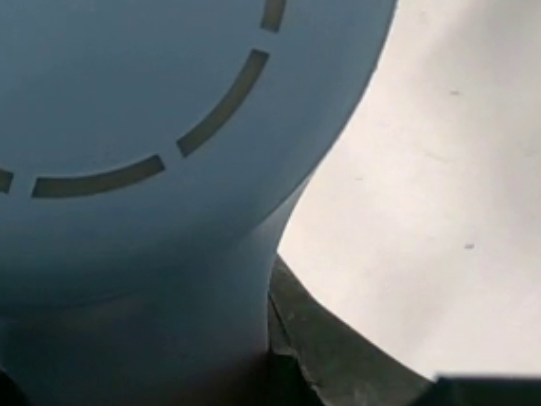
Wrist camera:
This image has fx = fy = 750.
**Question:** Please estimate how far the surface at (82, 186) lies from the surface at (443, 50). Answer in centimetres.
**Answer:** 26.8 centimeters or so.

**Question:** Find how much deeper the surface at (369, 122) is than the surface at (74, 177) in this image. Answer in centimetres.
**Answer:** The gap is 28.6 centimeters.

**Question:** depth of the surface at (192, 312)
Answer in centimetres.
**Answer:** About 8.8 centimeters.

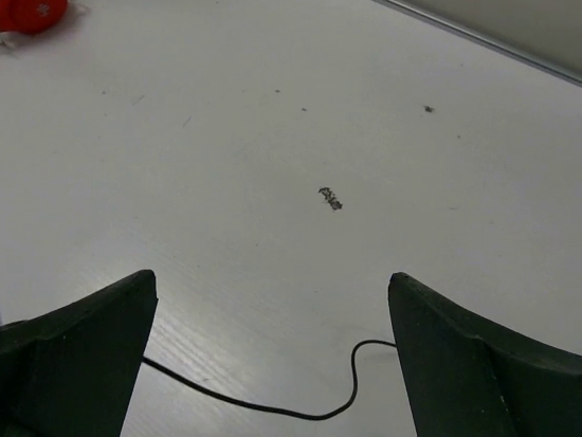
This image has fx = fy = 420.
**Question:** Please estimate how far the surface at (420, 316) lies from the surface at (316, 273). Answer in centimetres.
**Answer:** 24.3 centimeters or so.

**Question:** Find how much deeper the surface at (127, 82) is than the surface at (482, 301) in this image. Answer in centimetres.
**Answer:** The gap is 11.8 centimeters.

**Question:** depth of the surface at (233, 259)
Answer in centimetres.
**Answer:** About 35.9 centimeters.

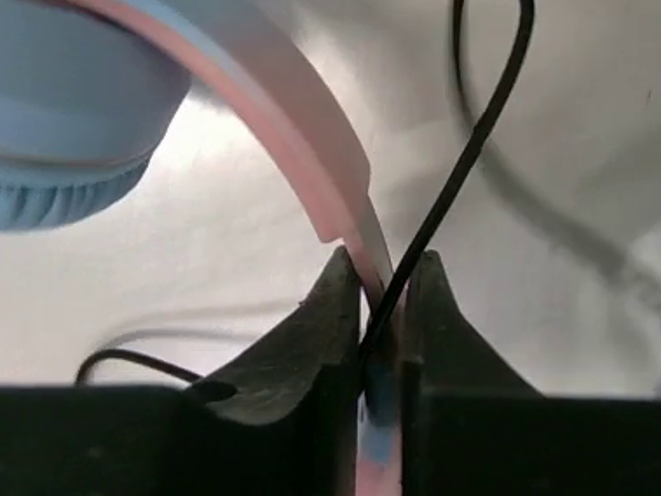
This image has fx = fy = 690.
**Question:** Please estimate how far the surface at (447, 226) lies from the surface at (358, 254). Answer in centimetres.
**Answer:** 4.6 centimeters or so.

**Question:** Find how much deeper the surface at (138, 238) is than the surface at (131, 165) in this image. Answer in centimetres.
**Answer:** The gap is 5.4 centimeters.

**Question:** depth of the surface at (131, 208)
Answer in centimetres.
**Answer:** About 17.5 centimeters.

